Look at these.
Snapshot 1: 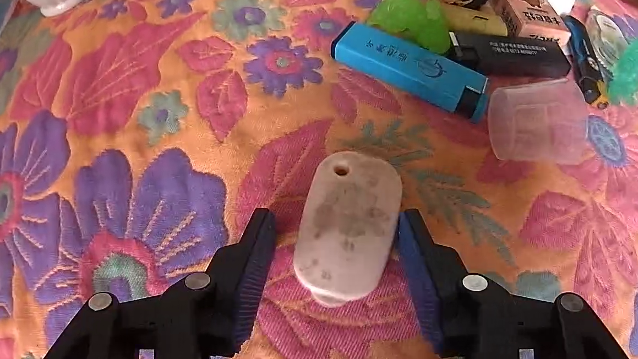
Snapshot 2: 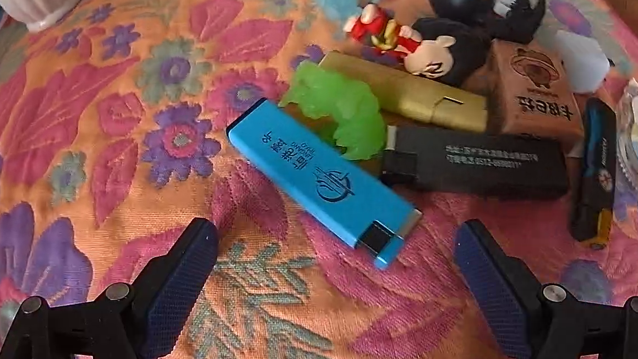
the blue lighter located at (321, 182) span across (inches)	0.9
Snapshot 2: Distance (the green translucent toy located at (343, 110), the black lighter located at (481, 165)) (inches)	2.3
